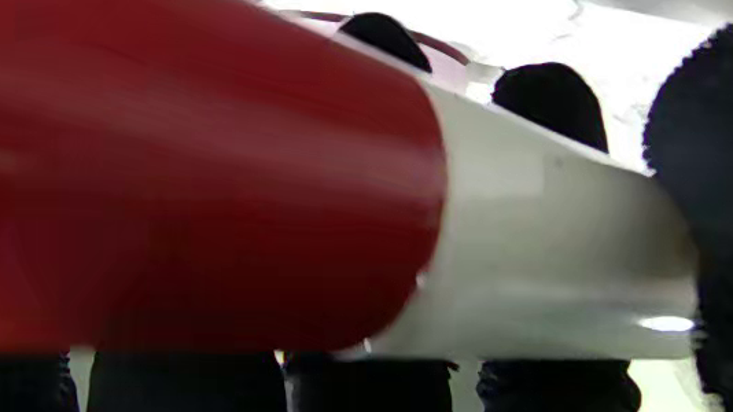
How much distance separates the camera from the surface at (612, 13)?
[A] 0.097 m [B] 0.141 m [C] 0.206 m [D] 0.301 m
[B]
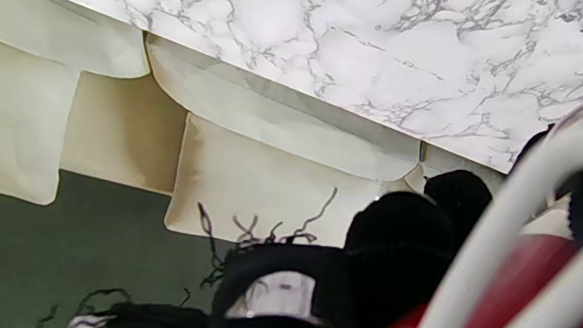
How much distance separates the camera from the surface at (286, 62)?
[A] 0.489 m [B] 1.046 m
[A]
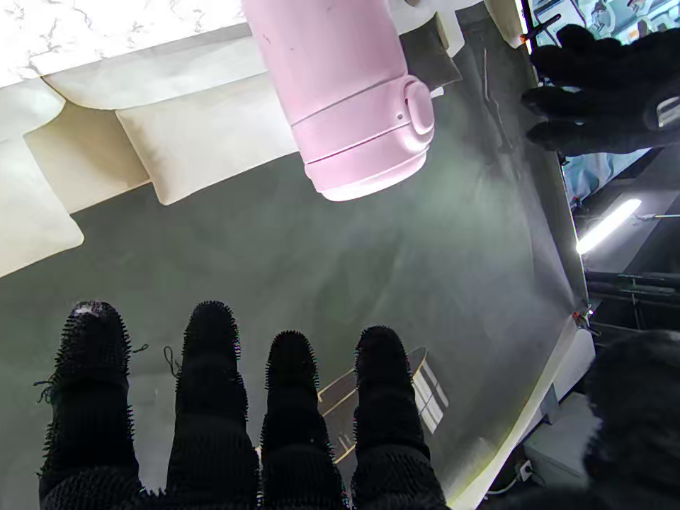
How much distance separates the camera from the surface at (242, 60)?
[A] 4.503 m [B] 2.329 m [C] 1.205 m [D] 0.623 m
[D]
